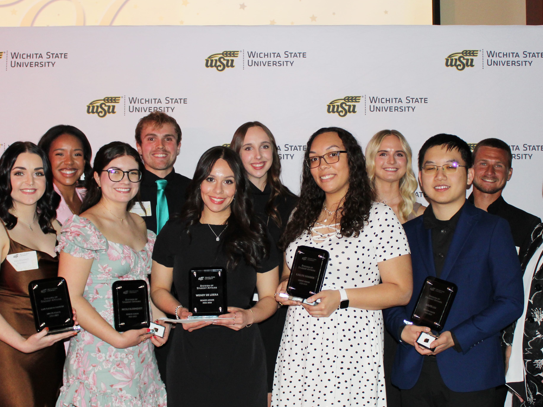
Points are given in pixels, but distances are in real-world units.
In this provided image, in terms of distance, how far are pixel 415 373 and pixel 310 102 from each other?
86.5 inches

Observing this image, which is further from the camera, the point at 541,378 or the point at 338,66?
the point at 338,66

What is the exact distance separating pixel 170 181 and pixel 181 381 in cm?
156

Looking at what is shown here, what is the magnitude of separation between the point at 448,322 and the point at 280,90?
2200 millimetres

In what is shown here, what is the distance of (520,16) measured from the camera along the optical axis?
201 inches

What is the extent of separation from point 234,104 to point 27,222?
1.78 meters

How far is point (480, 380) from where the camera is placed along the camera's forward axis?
2263mm

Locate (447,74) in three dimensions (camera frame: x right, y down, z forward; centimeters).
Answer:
(134, -97, 384)

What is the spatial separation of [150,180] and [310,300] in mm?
1695

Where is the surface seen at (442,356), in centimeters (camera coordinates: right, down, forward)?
(78, 71, 229)

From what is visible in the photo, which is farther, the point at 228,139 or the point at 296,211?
the point at 228,139

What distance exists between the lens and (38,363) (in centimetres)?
251

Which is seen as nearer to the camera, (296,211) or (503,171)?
(296,211)

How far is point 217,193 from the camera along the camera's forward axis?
2495 mm

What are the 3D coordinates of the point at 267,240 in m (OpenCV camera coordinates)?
(-0.02, 0.19, 2.54)

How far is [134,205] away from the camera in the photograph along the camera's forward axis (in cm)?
319

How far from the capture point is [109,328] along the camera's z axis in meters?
2.35

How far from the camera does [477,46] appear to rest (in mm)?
3850

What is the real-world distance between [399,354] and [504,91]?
7.87ft

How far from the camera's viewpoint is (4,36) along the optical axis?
3797 millimetres

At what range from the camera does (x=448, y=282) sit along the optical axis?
220 cm
